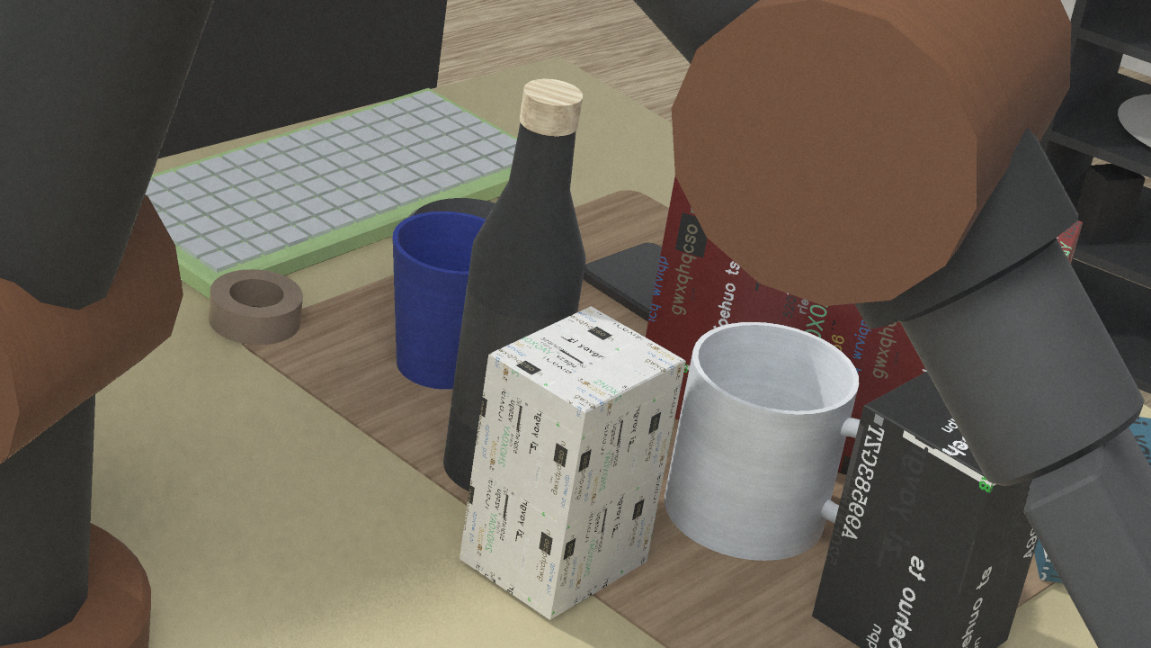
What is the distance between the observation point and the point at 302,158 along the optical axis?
1519 mm

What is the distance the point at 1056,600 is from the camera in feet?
4.086

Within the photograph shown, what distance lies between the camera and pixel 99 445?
124.3 centimetres

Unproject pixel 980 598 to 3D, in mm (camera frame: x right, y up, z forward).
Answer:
(202, -137, 1149)

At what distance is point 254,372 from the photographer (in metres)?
1.325

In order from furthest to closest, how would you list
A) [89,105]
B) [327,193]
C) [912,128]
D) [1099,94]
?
[1099,94] > [327,193] > [89,105] > [912,128]

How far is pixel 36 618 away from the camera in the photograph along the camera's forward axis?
1.043 metres

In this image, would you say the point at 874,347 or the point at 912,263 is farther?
the point at 874,347

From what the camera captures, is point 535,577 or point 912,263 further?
point 535,577

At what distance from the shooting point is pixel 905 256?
0.763 metres

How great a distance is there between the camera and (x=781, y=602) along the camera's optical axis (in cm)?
120.6

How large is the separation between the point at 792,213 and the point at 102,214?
0.997ft

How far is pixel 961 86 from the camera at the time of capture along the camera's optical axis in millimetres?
736

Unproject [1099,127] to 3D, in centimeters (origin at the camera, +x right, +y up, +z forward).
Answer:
(68.4, 25.7, 300.7)

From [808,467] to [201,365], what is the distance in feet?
1.180

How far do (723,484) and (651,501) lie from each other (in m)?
0.046

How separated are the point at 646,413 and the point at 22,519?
12.32 inches
